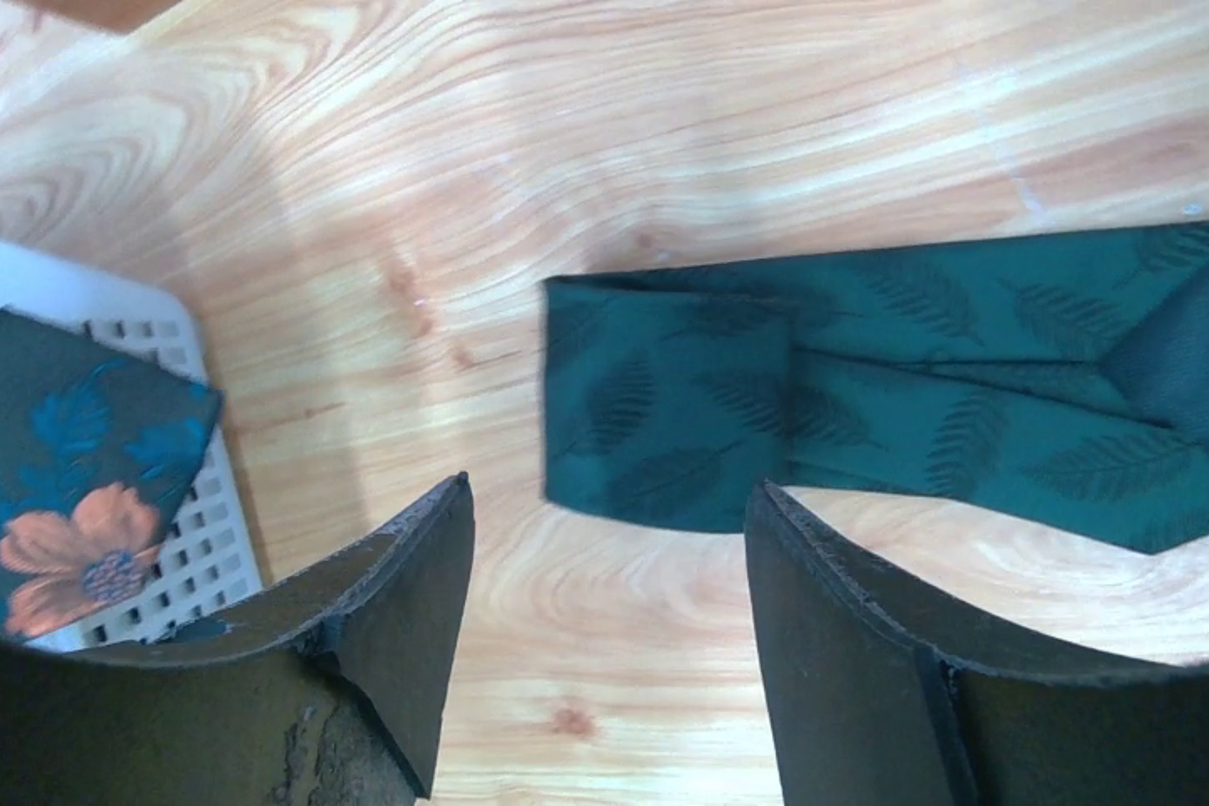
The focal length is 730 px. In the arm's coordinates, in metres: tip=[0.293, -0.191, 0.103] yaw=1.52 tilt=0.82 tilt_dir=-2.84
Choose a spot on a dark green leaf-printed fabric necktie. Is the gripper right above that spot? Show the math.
Dark green leaf-printed fabric necktie: at (1060, 378)
Spot straight below the gripper: (661, 459)
Offset right in the image ≈ 0.097 m
Offset up in the image ≈ 0.022 m
Image right, in the arm's axes = (cos(yaw), sin(yaw)) = (cos(1.52), sin(1.52)) = (0.051, 0.999)
Image up, in the arm's axes = (-sin(yaw), cos(yaw)) = (-0.999, 0.051)
Move = offset right × image right + offset up × image up = 0.097 × (0.051, 0.999) + 0.022 × (-0.999, 0.051) = (-0.017, 0.098) m
Goal = tip + move = (0.293, -0.191) + (-0.017, 0.098) = (0.276, -0.093) m
Length of the move = √((-0.017)² + 0.098²) = 0.099 m
Lined up (within 0.02 m)? 0.099 ≥ 0.02, so no
